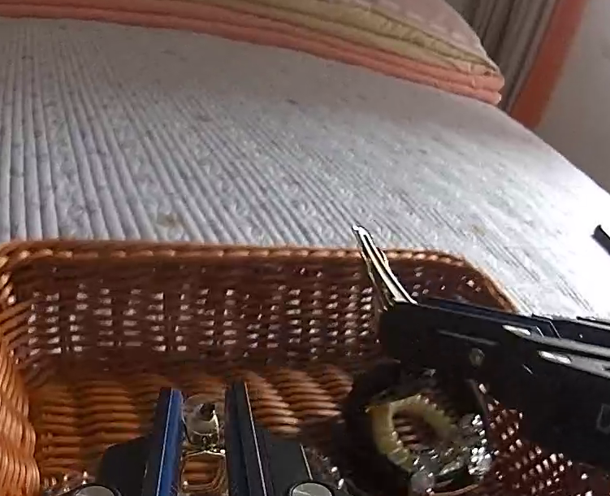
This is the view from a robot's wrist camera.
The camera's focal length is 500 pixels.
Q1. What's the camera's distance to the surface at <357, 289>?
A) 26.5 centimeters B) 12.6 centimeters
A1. A)

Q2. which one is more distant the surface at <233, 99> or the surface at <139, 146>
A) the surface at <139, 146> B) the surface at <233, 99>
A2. B)

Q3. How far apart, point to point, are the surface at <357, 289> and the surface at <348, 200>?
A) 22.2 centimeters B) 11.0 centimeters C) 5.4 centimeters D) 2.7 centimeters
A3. A)

